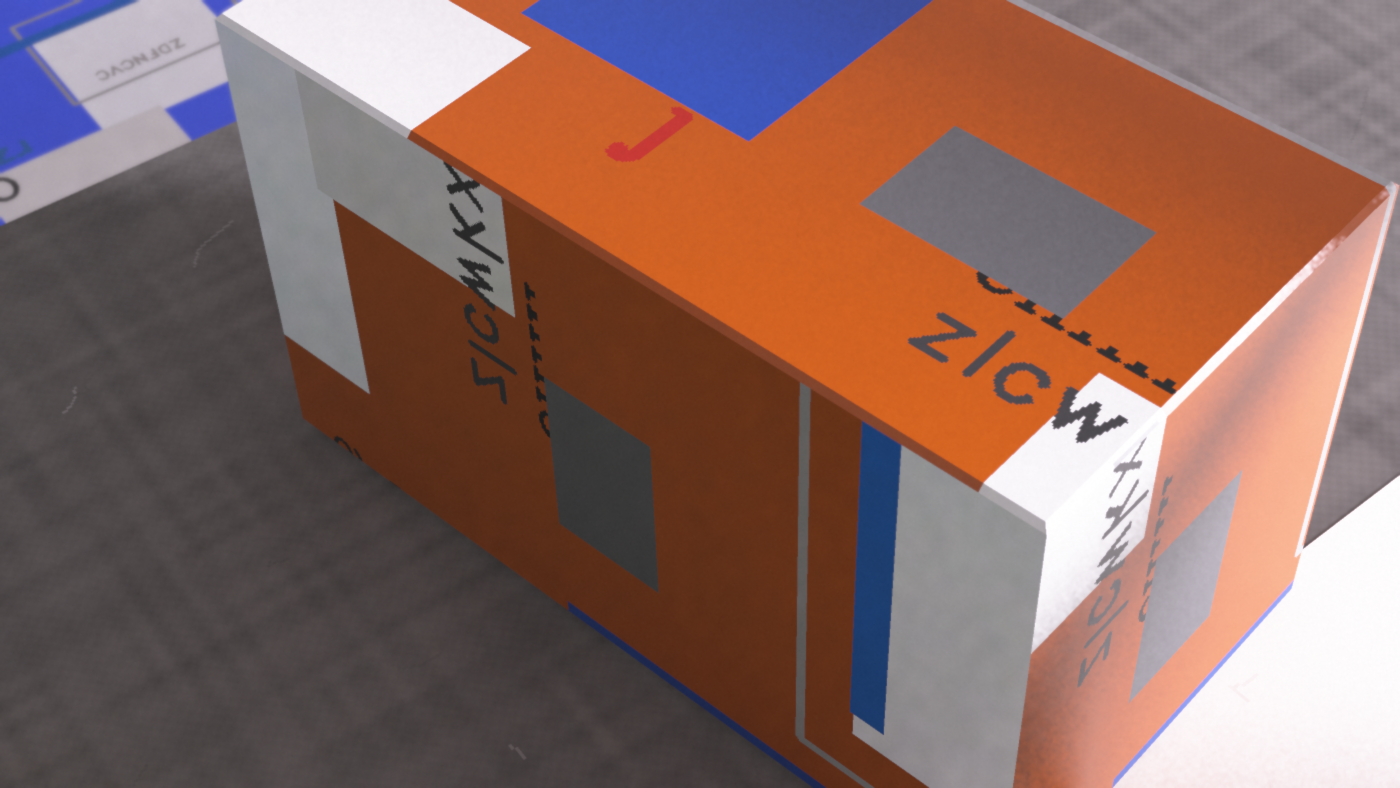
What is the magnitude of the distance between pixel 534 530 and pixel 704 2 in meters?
0.075

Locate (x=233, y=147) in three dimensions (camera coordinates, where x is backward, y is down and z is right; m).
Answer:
(-0.392, -0.042, -0.079)

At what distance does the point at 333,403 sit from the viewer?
33.6 centimetres

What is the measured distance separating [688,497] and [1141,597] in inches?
2.16

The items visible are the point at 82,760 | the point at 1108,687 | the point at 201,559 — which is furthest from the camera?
the point at 201,559

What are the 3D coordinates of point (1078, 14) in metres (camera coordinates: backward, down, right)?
(-0.411, -0.068, 0.067)

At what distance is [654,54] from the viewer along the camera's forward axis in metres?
0.284

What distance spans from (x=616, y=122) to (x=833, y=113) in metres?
0.026

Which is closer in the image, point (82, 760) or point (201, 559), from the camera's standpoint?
point (82, 760)

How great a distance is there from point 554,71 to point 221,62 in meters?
1.172

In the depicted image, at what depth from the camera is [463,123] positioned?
27.6 centimetres

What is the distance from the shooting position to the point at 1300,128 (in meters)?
0.389

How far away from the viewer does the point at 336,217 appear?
300 mm

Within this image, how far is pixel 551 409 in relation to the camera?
290mm

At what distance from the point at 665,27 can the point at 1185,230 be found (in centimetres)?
7.0

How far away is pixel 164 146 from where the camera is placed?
4.455ft

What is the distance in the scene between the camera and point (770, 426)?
0.256 metres

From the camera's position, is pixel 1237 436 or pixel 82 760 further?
pixel 82 760

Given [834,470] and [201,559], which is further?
[201,559]

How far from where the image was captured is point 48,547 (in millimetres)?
333

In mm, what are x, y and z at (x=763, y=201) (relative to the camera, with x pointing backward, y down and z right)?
(-265, -22, 7)

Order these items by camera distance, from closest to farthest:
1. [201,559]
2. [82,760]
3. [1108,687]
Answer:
[1108,687]
[82,760]
[201,559]
